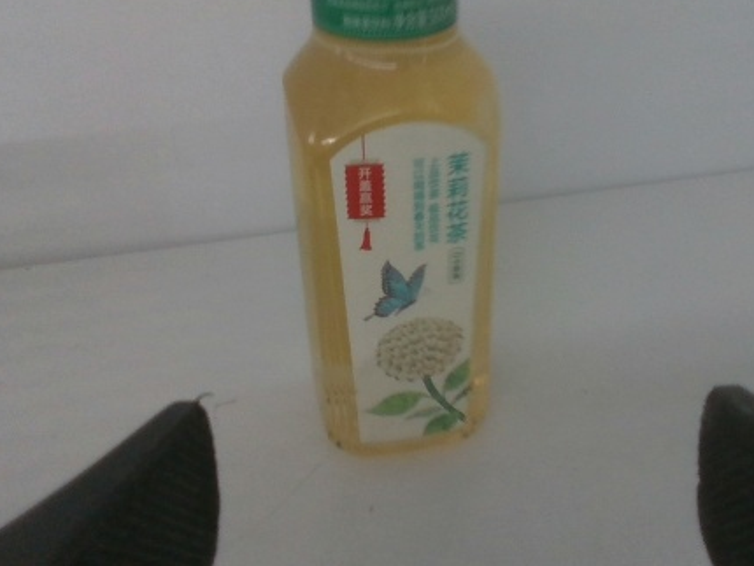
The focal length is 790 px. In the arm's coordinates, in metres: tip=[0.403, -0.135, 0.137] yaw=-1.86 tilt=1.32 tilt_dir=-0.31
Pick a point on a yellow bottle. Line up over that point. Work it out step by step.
Yellow bottle: at (390, 91)
Going straight down, the gripper lands: below the image
Offset right in the image ~ -0.014 m
Offset up in the image ~ 0.113 m
Image right, in the arm's axes = (cos(yaw), sin(yaw)) = (cos(-1.86), sin(-1.86)) = (-0.285, -0.958)
Image up, in the arm's axes = (-sin(yaw), cos(yaw)) = (0.958, -0.285)
Move = offset right * image right + offset up * image up = -0.014 * (-0.285, -0.958) + 0.113 * (0.958, -0.285) = (0.112, -0.019) m
Goal = tip + move = (0.403, -0.135) + (0.112, -0.019) = (0.515, -0.154) m
Length of the move = sqrt(0.112**2 + (-0.019)**2) = 0.114 m
Already lined up (within 0.02 m)? 0.114 >= 0.02, so no
